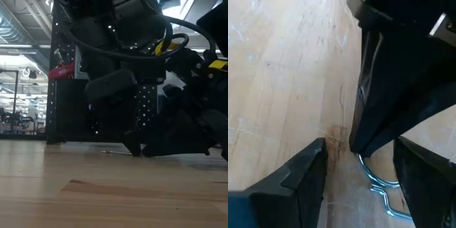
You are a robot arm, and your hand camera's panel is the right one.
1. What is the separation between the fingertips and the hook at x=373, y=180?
1.9 centimeters.
